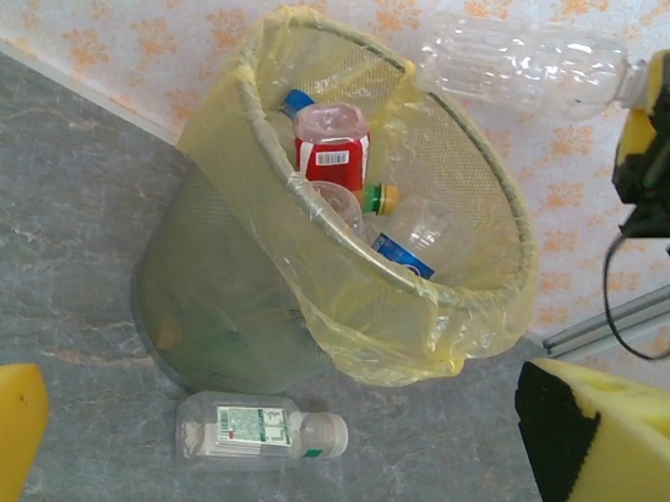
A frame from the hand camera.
Say whether the arm needs to shift left or right to align with the blue cap at (295, 101). Reply in plain English. Hmm, right.
Say whether the arm needs to shift left or right to align with the green-and-white label at (241, 425). Reply in plain English. Hmm, left.
In this picture, how far from the camera is the blue cap at (295, 101)? Measure in inches. Round it. Reply in plain English. About 17 inches.
